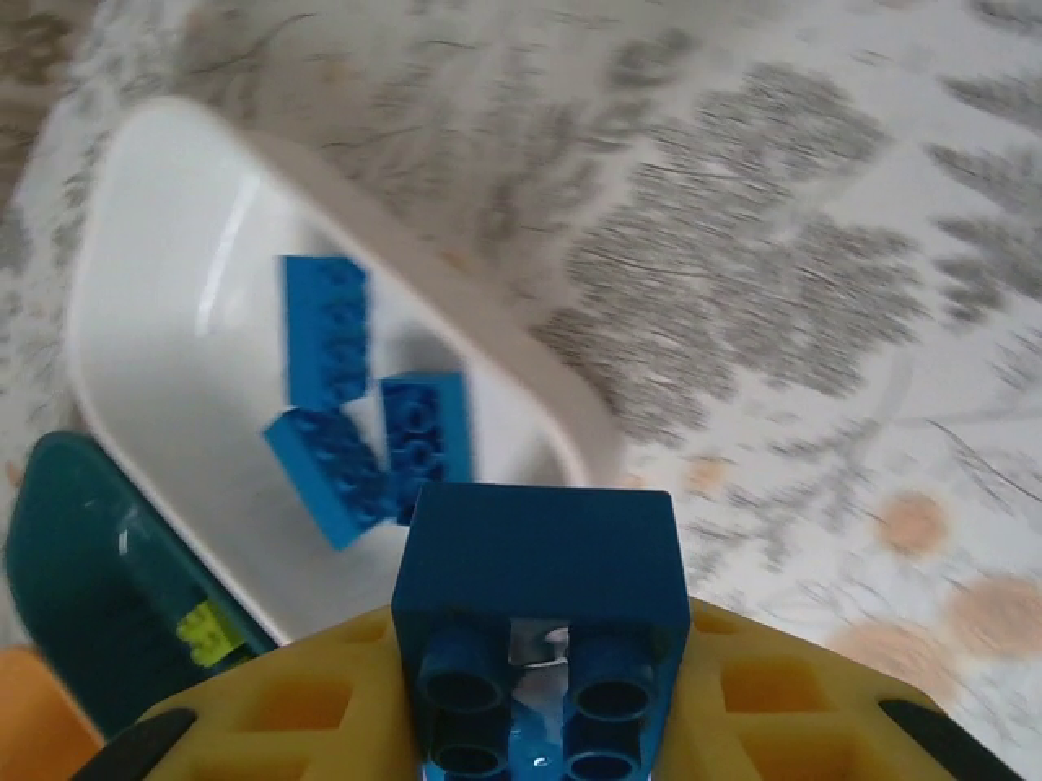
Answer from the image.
(1) For the white dish at (201, 204) to end up at the dark blue lego at (425, 405), does it shift right or left? Return JSON.
Solution: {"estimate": "right"}
(2) Down or up: in the picture, where is the small blue brick at (319, 448) compared with the white dish at (201, 204)? Return JSON.
Solution: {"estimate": "down"}
(3) Would you say the small blue brick at (319, 448) is wider than 2.1 in? Return JSON.
Solution: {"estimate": false}
(4) For reaching the white dish at (201, 204), does the dark blue lego at (425, 405) go up or down in the picture? Return JSON.
Solution: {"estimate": "up"}
(5) Tell me which way the small blue brick at (319, 448) should move sideways to be centred in the frame. Return JSON.
Solution: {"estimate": "right"}
